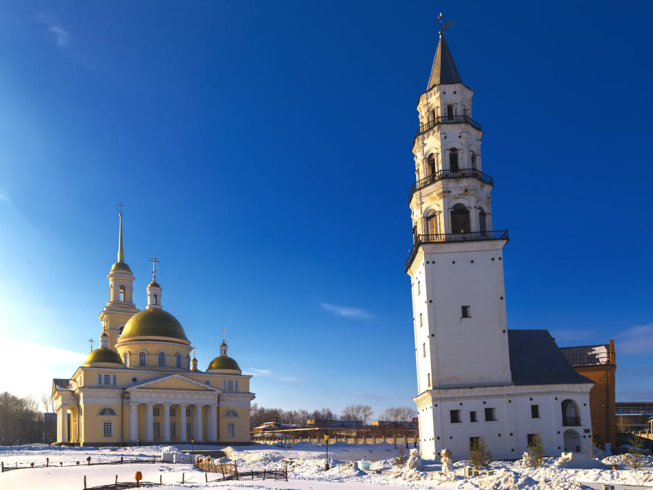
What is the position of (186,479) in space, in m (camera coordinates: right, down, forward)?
(-6.78, 11.31, 31.22)

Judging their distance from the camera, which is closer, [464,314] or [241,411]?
[464,314]

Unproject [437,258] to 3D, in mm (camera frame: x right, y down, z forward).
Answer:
(6926, 853, 40340)

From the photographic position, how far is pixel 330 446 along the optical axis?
6313 cm

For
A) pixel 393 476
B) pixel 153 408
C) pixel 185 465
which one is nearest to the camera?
pixel 393 476

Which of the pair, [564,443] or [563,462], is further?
[564,443]

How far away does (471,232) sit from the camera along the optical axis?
40776 millimetres

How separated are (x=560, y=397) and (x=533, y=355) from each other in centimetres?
325

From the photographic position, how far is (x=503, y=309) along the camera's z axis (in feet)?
129

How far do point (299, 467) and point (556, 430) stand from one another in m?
15.0

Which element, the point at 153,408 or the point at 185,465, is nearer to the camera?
the point at 185,465

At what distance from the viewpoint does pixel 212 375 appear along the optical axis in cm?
7207

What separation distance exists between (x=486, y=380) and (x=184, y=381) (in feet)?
124

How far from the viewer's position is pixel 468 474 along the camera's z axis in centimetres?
2923

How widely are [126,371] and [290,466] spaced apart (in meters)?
34.5

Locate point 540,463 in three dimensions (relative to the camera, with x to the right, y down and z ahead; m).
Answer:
(10.19, 10.42, 30.82)

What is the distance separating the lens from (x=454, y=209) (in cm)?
4165

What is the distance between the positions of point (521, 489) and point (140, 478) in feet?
52.2

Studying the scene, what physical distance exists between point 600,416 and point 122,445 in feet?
140

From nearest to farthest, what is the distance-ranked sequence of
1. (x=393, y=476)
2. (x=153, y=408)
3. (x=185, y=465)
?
(x=393, y=476), (x=185, y=465), (x=153, y=408)

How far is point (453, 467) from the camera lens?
103ft

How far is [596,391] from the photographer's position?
48.5m

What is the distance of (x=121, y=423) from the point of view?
63.6 metres
